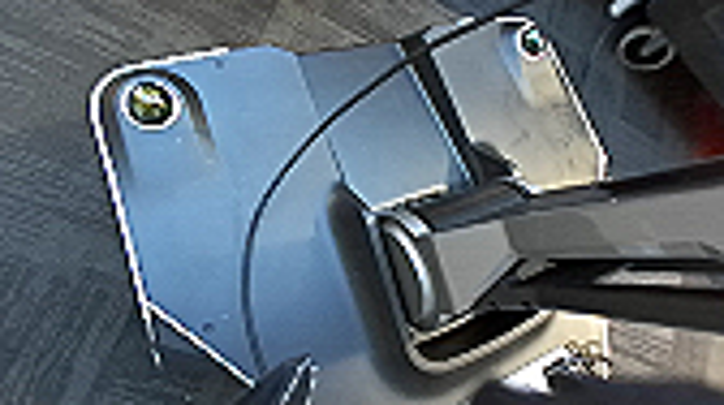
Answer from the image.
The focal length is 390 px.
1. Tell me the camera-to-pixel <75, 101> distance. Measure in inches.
24.7 in or so.
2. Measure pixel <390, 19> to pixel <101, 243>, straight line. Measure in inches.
Straight line: 28.6 in.
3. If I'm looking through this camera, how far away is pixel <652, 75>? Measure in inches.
Its depth is about 46.1 in.
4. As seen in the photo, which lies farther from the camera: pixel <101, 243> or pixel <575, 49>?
Pixel <575, 49> is deeper.
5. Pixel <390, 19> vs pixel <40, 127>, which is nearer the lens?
It looks like pixel <40, 127> is nearer.
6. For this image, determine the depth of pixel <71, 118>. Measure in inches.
Estimated at 24.5 in.
